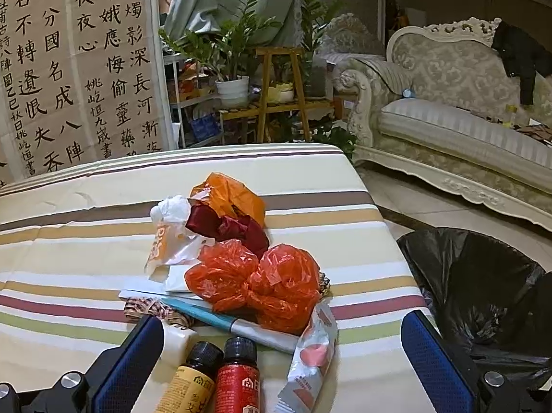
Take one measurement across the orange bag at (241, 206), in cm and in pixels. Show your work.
Real size ~ 6.9 cm
Endpoints: (203, 182), (264, 221)
Size in the image = sqrt((264 - 203)**2 + (221 - 182)**2) = 72 px
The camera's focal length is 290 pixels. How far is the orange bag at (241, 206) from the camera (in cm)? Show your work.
Distance from the camera = focal length * real size / size in the image = 290 * 6.9 / 72 = 27.8 cm
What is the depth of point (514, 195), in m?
1.188
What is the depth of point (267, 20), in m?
1.143
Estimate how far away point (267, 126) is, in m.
1.365
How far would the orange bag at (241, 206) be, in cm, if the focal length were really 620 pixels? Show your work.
Distance from the camera = focal length * real size / size in the image = 620 * 6.9 / 72 = 59.4 cm
